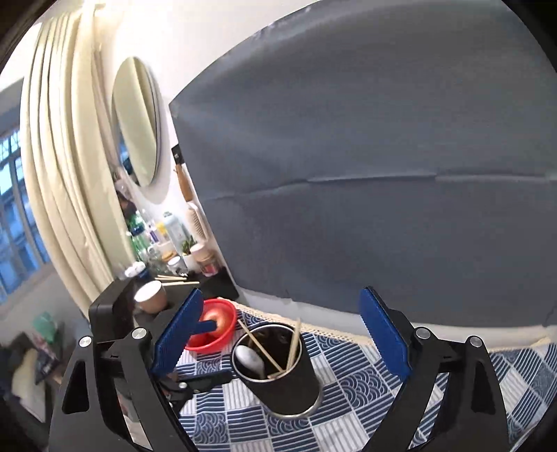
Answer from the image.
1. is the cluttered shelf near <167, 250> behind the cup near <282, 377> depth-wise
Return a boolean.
true
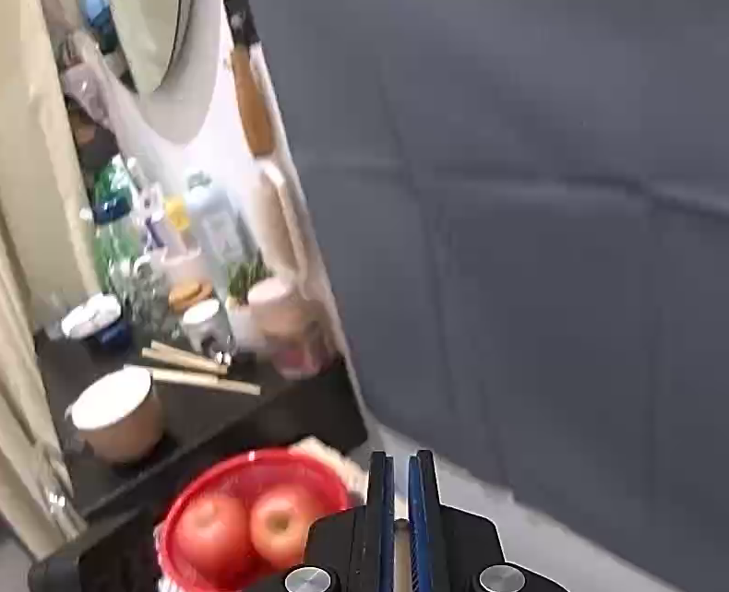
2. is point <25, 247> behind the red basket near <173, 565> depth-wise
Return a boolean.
true
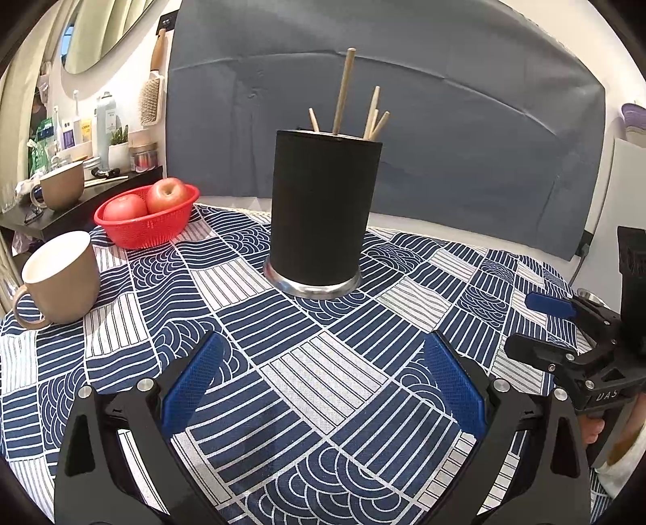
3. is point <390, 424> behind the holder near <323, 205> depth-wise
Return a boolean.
false
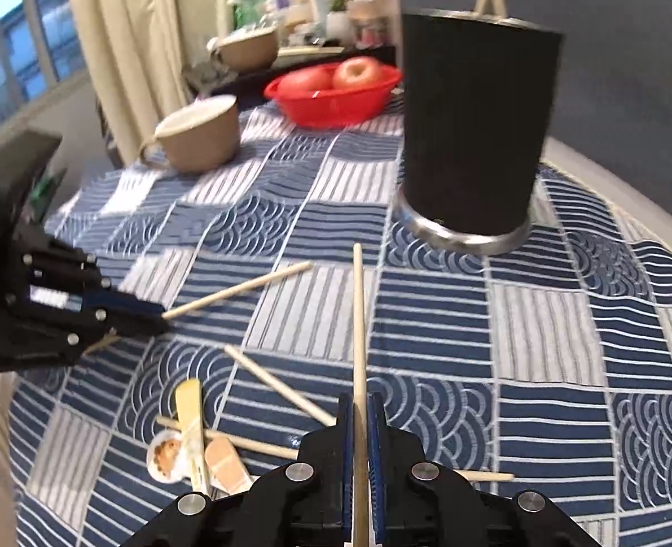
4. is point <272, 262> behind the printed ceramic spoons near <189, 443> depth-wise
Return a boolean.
true
